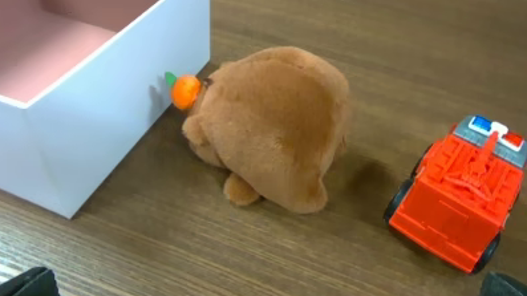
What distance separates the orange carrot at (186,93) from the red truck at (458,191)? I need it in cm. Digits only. 17.4
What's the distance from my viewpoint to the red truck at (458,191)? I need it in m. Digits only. 0.217
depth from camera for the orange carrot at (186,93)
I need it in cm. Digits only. 28.6
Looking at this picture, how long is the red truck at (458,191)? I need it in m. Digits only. 0.083
